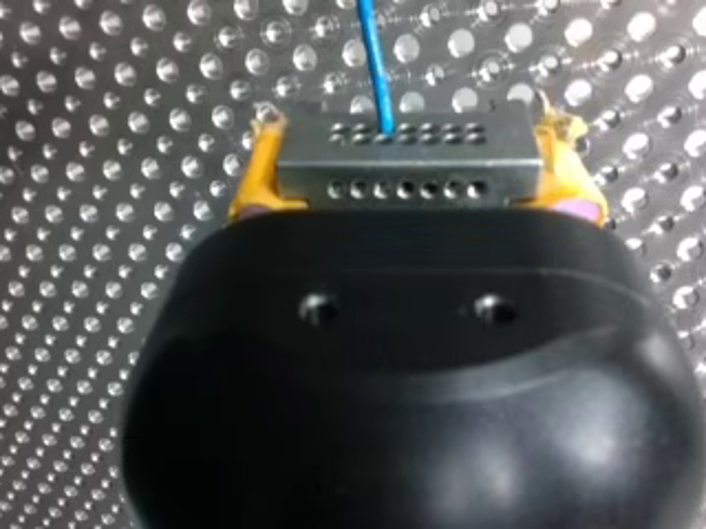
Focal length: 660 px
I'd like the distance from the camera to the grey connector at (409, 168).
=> Somewhere near 12.0 cm.
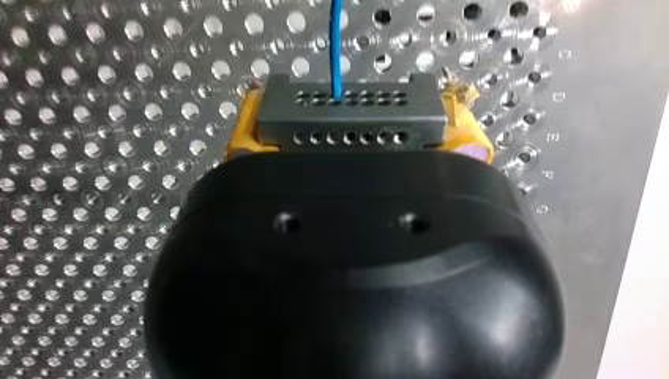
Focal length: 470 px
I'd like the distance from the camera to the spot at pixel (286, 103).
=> Somewhere near 12.3 cm.
